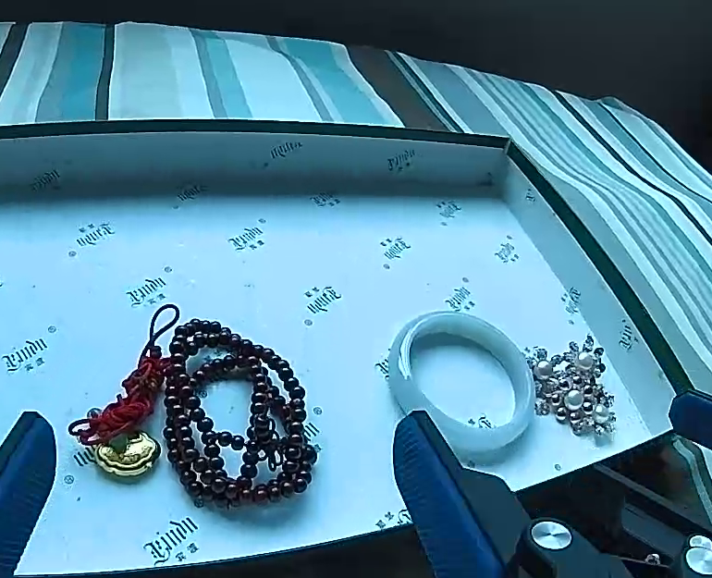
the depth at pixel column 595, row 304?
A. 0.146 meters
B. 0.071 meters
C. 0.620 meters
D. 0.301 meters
D
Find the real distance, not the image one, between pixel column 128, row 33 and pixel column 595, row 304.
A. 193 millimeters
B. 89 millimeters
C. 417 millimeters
C
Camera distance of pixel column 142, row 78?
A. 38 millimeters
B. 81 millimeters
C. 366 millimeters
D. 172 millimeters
C
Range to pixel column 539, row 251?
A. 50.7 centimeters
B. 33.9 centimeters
B
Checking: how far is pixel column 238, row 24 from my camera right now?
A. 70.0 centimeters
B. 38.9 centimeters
A
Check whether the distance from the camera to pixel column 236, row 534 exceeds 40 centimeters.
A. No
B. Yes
A
